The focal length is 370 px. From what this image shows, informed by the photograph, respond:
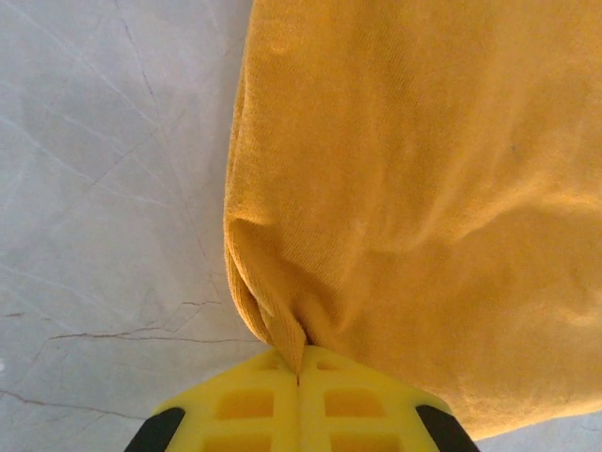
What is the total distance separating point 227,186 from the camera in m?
0.084

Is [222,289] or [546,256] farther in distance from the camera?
[546,256]

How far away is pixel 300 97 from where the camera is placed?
3.34 inches

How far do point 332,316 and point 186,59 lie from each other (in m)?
0.072

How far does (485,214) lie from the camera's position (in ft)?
0.368

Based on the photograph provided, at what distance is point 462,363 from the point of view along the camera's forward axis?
0.388ft

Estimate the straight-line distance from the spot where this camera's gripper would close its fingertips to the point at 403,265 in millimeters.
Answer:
41

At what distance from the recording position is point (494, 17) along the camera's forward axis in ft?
0.315

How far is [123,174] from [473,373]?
119mm

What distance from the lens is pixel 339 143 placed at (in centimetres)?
9.1

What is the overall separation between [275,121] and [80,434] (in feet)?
0.280

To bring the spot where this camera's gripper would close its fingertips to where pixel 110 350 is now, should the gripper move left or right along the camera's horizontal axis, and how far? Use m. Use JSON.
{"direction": "left", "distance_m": 0.043}

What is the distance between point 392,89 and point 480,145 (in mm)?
32

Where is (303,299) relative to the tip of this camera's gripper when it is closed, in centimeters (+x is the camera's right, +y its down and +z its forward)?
(0.1, -1.7, 0.2)

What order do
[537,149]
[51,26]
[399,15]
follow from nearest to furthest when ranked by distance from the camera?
[51,26] → [399,15] → [537,149]

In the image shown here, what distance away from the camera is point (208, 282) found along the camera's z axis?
0.294 feet

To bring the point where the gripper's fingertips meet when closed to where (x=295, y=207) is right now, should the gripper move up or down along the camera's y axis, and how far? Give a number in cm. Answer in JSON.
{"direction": "up", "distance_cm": 4.0}

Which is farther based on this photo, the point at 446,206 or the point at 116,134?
the point at 446,206

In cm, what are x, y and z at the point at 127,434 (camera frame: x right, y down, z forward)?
(-4.1, 5.1, 9.0)

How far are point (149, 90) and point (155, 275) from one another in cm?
4.0

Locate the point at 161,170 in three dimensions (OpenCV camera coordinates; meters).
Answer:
(-0.029, -0.012, 0.080)

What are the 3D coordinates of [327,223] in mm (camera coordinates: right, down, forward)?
(8, -1, 93)

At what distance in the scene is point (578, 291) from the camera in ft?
0.433

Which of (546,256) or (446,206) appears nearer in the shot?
(446,206)

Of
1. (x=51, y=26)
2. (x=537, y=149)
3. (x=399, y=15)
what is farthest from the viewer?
(x=537, y=149)

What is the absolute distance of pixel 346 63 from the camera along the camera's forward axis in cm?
8.7

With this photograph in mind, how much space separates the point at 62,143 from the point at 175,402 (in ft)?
0.176
